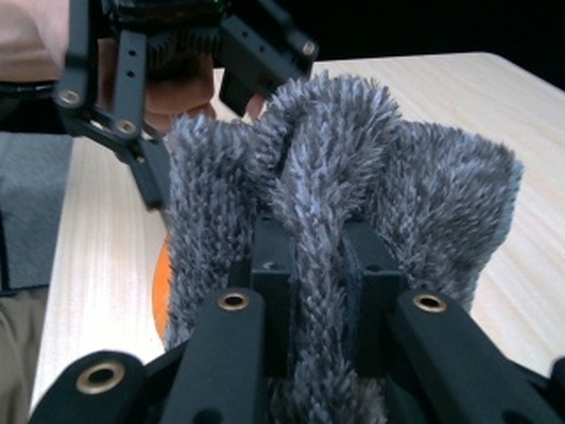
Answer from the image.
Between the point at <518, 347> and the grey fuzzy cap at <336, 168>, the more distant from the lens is the point at <518, 347>.
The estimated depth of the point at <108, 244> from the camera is 27.2 centimetres.
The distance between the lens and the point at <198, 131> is 8.6 centimetres.
